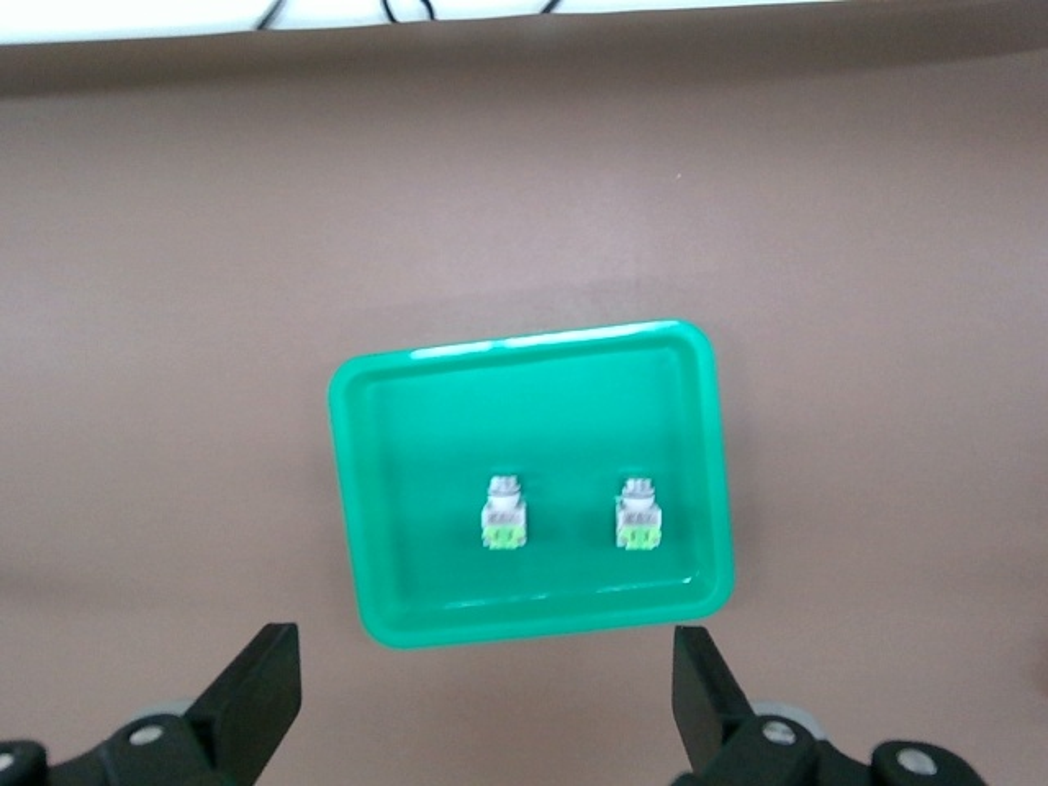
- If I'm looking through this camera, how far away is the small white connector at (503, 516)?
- 55.1 cm
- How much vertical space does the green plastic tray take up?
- 2.9 cm
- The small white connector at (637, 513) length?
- 6.1 cm
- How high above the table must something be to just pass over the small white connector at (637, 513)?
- 2.8 cm
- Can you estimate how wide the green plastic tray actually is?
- 33.3 cm
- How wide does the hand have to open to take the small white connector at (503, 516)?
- 3.7 cm
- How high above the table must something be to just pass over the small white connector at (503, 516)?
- 3.0 cm
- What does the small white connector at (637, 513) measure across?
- 3.8 cm
